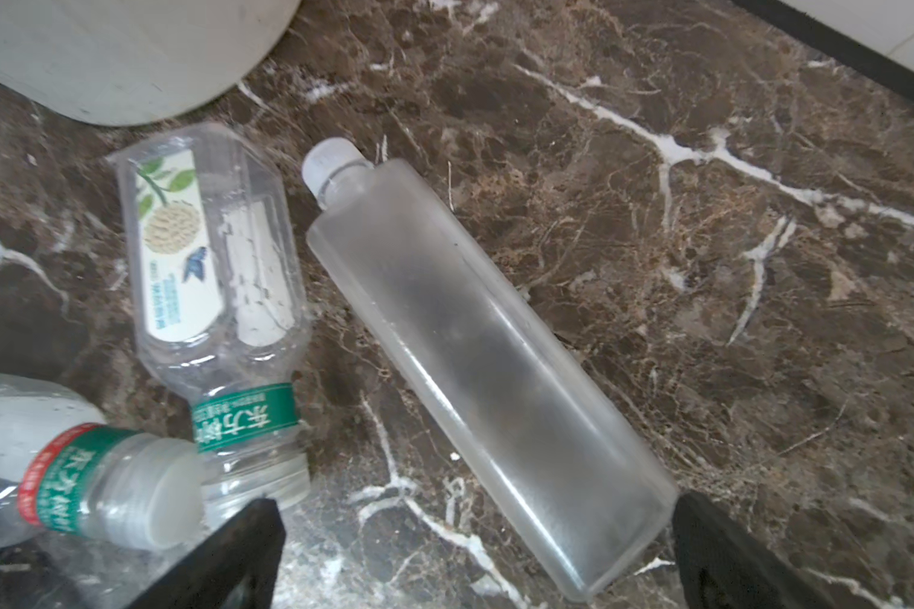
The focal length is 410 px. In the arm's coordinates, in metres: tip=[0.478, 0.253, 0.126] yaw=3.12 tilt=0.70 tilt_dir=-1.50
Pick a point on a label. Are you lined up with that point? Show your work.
Label: pixel (233, 419)
Going straight down, the gripper lands at: (485, 469)
Error right in the picture ≈ -0.102 m
Error up in the picture ≈ 0.017 m
Picture right, in the arm's axes = (cos(yaw), sin(yaw)) = (cos(3.12), sin(3.12)) = (-1.000, 0.022)
Picture up, in the arm's axes = (-sin(yaw), cos(yaw)) = (-0.022, -1.000)
Move = error right × picture right + error up × picture up = -0.102 × (-1.000, 0.022) + 0.017 × (-0.022, -1.000) = (0.102, -0.019) m
New position = tip + move = (0.478, 0.253) + (0.102, -0.019) = (0.580, 0.234) m
Length of the move = √(0.102² + (-0.019)²) = 0.104 m
Lined up (within 0.02 m)? 0.104 ≥ 0.02, so no
